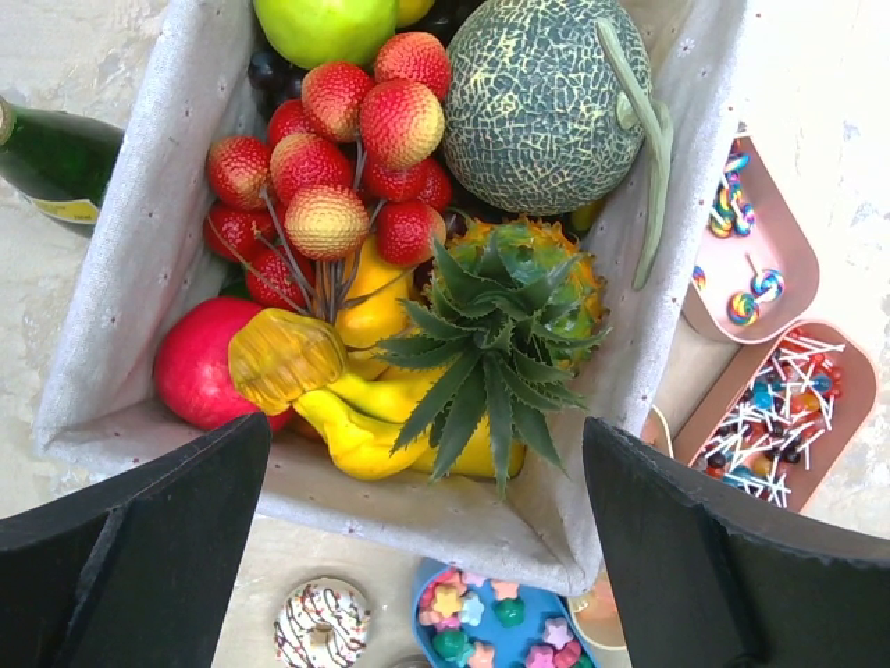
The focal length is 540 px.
Operator: Tapping the peach tray seen at (857,386) on its left edge sends it which way, away from the centre or toward the centre of the image?
Robot: away from the centre
Operator: Is a leftward sweep from the image centre the one that risks meeting the peach tray seen at (857,386)?
Robot: no
Operator: Of the gripper's left or right sides in the wrist camera view, which one has the green bottle seen at (57,153)?
Robot: left
